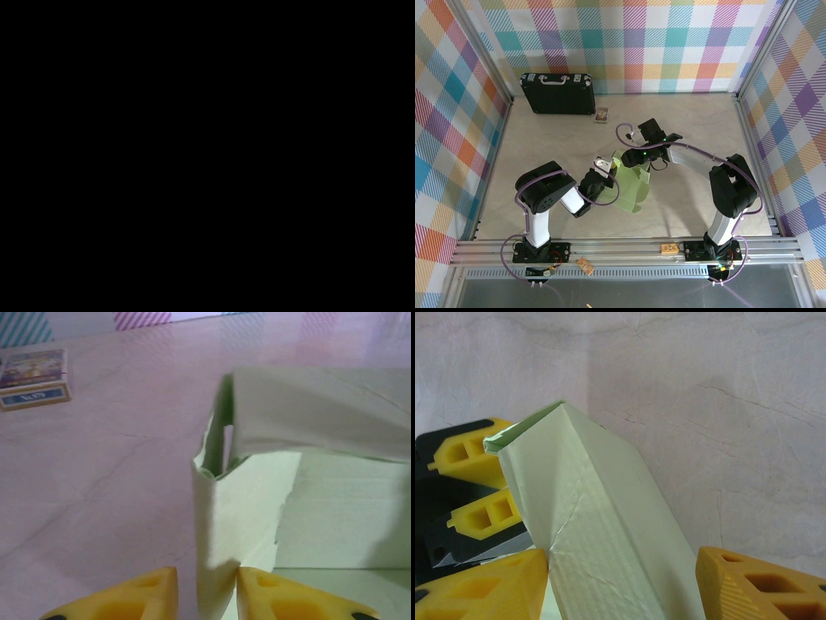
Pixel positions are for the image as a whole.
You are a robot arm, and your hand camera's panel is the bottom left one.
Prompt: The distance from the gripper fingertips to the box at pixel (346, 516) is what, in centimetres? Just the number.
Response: 6.3

